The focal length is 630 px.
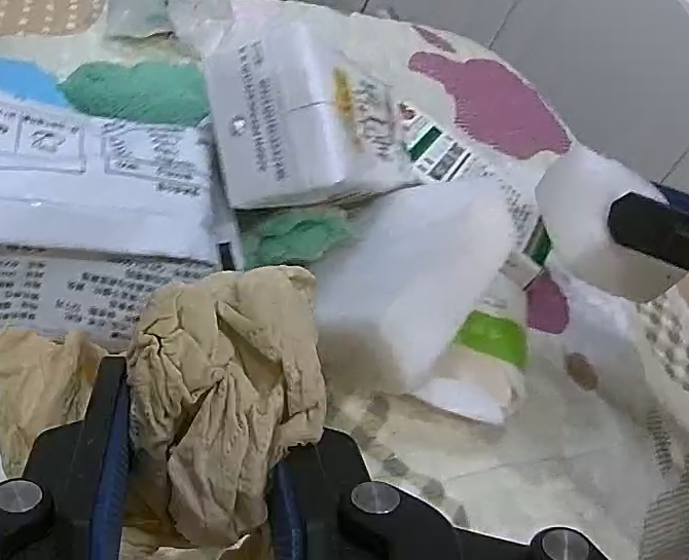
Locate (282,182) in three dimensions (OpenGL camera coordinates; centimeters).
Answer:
(-1.7, 2.7, -17.6)

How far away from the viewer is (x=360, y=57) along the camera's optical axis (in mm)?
403

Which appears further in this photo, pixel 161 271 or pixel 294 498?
pixel 161 271

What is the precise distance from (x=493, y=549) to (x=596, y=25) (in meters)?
1.02

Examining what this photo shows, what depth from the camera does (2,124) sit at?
15.2 centimetres

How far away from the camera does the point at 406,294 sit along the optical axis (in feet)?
0.62

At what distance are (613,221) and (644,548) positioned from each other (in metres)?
0.15

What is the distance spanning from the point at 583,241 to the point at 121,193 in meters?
0.17

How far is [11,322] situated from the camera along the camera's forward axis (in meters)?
0.16

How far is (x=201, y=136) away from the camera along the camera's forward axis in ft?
0.62

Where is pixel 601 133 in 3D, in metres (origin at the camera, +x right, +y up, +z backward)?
(0.417, 0.219, -0.932)

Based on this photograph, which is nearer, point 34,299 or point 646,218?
point 34,299

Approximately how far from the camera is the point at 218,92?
7.05 inches

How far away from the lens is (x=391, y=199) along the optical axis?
0.754 ft

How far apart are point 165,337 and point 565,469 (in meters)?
0.21

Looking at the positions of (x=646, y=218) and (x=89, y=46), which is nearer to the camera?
(x=646, y=218)

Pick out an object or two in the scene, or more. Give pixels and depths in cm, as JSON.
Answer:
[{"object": "crumpled beige paper wad", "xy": [223, 390], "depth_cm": 9.9}]

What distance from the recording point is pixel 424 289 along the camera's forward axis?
7.68 inches
